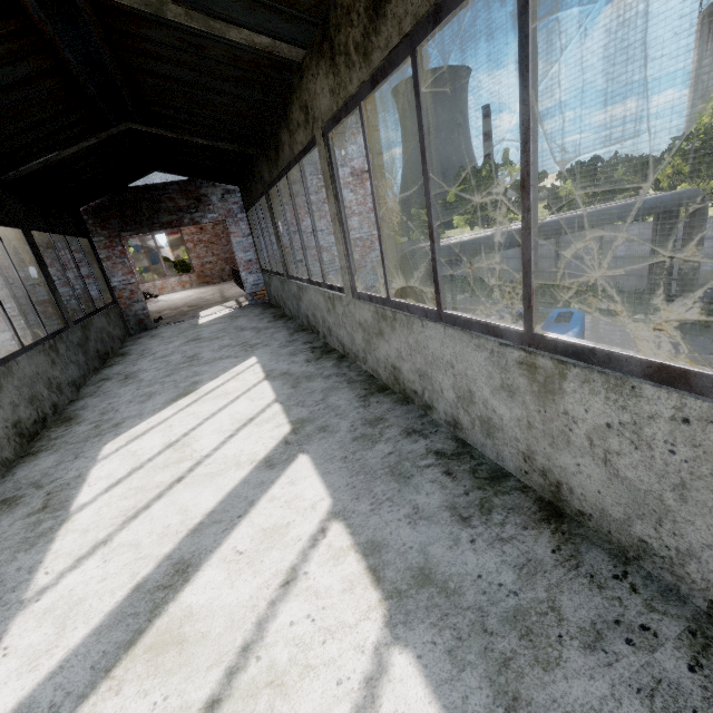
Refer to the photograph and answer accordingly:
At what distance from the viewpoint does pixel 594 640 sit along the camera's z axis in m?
1.24

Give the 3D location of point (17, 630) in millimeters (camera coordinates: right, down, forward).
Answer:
(-1601, 1291, 1683)

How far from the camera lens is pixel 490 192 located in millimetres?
28859

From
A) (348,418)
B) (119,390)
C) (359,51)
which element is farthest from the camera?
(119,390)

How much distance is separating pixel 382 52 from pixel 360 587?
2.80m

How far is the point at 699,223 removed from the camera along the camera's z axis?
12.8 m

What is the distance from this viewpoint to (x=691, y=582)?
128cm

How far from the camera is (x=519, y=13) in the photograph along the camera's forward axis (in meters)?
1.29

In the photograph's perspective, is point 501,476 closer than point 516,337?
No

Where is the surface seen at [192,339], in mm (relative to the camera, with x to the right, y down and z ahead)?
(-3223, -339, 6992)

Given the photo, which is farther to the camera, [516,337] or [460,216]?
[460,216]

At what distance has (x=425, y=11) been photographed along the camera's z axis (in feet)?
5.44

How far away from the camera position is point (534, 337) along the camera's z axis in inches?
65.0

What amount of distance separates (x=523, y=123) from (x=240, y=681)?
2.38 m

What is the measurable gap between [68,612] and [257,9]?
3880 mm

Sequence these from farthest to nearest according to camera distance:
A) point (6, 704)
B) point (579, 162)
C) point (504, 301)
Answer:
1. point (579, 162)
2. point (504, 301)
3. point (6, 704)

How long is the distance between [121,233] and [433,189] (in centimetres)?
865

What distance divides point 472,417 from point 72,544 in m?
2.57

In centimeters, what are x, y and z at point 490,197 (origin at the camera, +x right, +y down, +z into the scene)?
(1053, -1245, 2795)

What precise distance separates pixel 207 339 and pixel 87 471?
406cm

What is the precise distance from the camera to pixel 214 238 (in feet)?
59.3

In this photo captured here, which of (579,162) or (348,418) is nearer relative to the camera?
(348,418)

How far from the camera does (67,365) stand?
4.98 m
